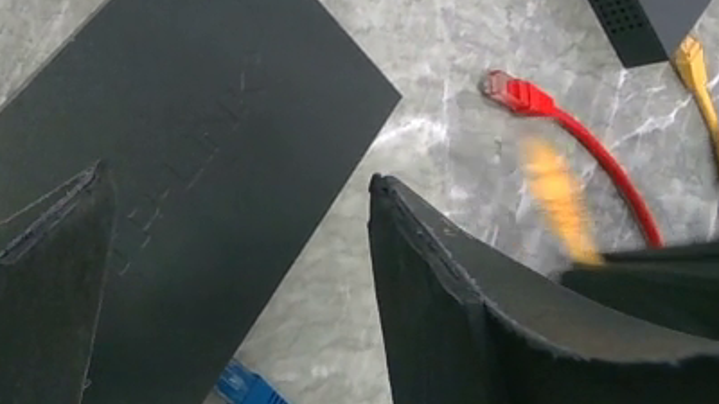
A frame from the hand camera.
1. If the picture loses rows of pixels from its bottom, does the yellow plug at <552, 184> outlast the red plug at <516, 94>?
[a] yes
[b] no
b
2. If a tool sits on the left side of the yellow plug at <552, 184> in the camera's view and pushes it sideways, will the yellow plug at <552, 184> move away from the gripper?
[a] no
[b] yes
b
